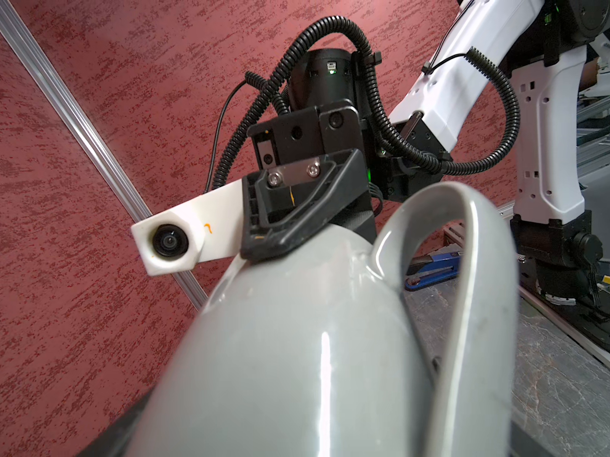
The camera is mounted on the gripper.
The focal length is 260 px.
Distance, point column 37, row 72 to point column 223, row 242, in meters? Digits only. 0.749
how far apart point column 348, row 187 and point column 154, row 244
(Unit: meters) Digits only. 0.119
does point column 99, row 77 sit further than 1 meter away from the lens no
